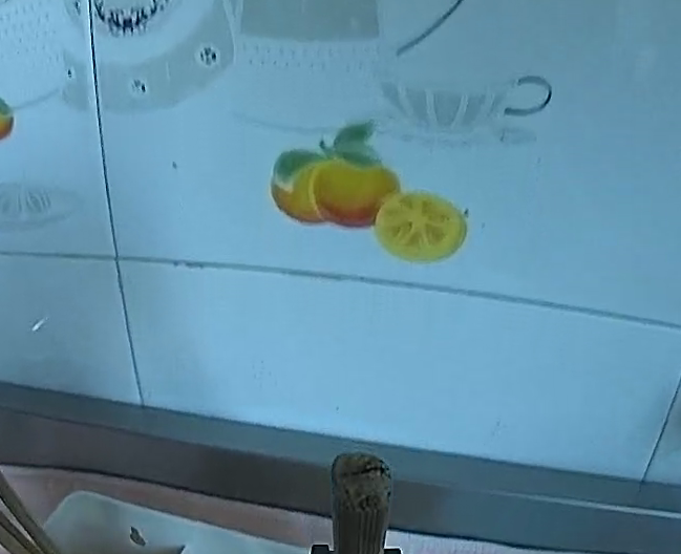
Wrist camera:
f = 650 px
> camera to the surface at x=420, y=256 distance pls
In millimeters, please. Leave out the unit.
326
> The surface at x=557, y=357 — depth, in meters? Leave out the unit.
0.332
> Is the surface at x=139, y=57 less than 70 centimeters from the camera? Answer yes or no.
yes
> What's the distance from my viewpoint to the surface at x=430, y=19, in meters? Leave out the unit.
0.275
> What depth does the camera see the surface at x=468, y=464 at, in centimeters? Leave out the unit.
36.8
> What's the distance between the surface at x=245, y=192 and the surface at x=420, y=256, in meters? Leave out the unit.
0.095
